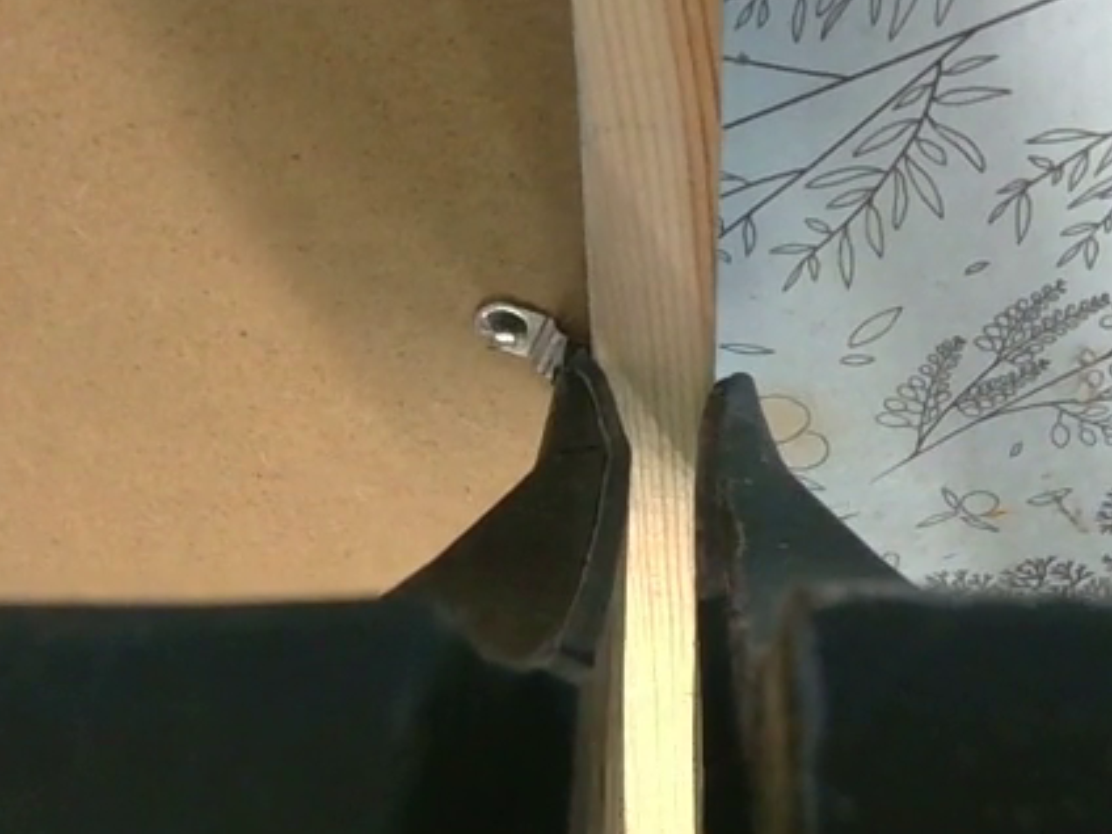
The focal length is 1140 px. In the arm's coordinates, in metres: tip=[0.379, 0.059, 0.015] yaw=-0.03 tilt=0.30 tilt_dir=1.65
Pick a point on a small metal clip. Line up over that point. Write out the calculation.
Small metal clip: pixel (517, 331)
Going straight down, the gripper lands at: (669, 339)
Offset right in the image ≈ -0.021 m
Offset up in the image ≈ 0.002 m
Image right, in the arm's axes = (cos(yaw), sin(yaw)) = (cos(-0.03), sin(-0.03)) = (1.000, -0.030)
Image up, in the arm's axes = (-sin(yaw), cos(yaw)) = (0.030, 1.000)
Move = offset right * image right + offset up * image up = -0.021 * (1.000, -0.030) + 0.002 * (0.030, 1.000) = (-0.021, 0.003) m
Target = tip + move = (0.379, 0.059) + (-0.021, 0.003) = (0.358, 0.062) m
Length of the move = sqrt((-0.021)^2 + 0.003^2) = 0.021 m
Lined up already (within 0.02 m)? 0.021 >= 0.02, so no
